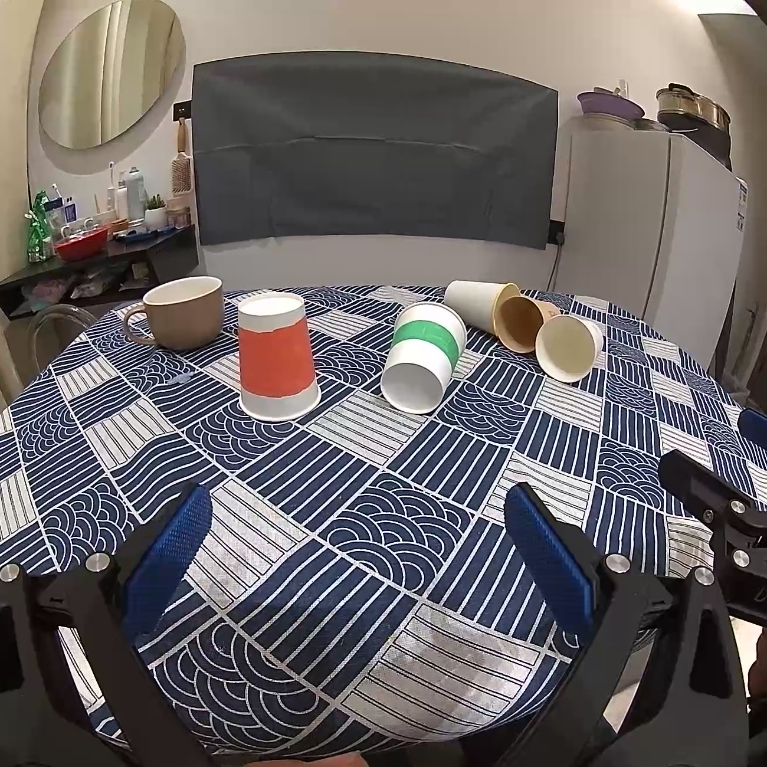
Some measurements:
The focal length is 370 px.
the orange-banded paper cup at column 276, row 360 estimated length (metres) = 0.105
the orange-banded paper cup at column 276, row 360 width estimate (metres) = 0.059
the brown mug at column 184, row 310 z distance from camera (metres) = 0.360
